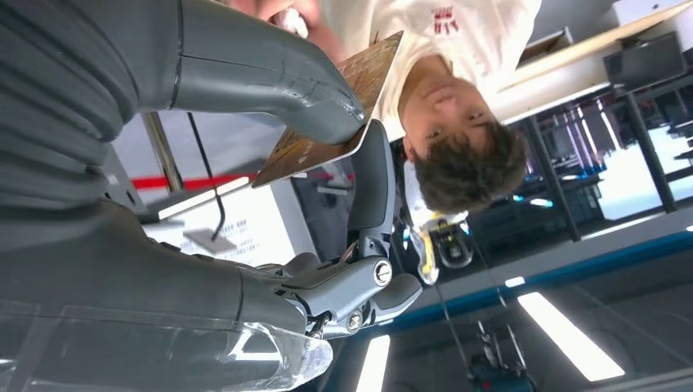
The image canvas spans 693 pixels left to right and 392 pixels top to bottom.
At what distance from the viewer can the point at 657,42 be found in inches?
93.41

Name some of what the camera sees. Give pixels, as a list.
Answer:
- brown patterned card (369,75)

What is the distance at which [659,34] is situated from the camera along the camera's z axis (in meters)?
2.370

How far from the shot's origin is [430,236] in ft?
6.297
